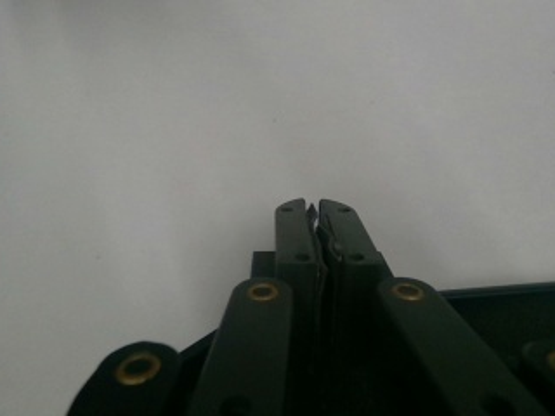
Q1. How far from the camera would you say the spot at x=47, y=144 is?
A1. 0.125 m

Q2. How far from the camera would you say the spot at x=77, y=198 is?
A2. 0.118 m

Q3. How far from the camera would you say the spot at x=30, y=361 is?
A3. 0.099 m

Q4. How far from the camera would you say the spot at x=550, y=302 is?
A4. 0.094 m

Q5. How far from the camera would you say the spot at x=264, y=172 is?
A5. 0.125 m

Q6. How far from the camera would you say the spot at x=502, y=286 is?
A6. 0.108 m

